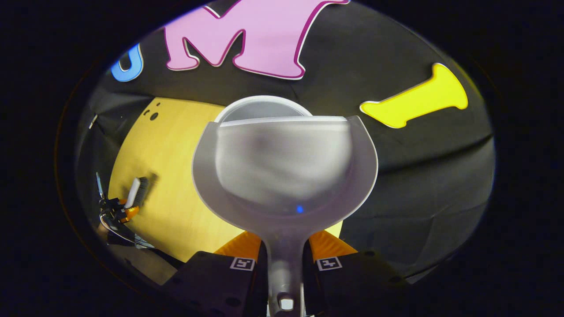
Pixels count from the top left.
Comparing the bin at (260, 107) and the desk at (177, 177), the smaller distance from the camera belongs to the bin.
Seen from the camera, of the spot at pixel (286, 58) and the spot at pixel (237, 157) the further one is the spot at pixel (286, 58).
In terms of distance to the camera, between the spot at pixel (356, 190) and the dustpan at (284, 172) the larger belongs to the dustpan at (284, 172).
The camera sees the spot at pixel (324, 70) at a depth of 21.4 centimetres.
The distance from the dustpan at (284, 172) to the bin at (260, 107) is 25.2 centimetres.
